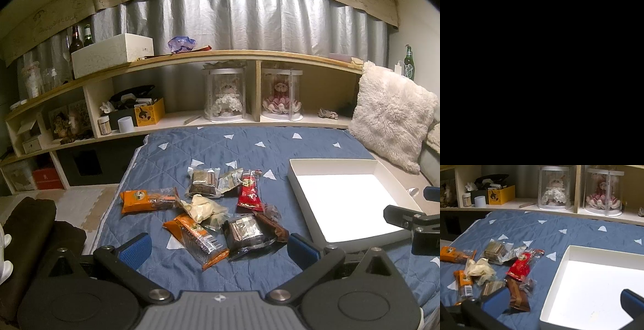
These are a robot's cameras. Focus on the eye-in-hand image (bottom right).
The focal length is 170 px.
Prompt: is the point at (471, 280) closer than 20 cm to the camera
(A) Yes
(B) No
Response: B

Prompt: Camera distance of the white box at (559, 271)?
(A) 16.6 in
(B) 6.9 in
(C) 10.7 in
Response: A

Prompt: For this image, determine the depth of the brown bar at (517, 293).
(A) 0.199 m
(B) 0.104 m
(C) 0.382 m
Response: C

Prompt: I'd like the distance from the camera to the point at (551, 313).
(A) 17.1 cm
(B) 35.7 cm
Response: B

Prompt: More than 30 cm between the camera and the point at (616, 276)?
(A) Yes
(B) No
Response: A

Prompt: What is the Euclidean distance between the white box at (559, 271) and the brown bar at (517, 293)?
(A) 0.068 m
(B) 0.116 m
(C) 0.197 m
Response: B

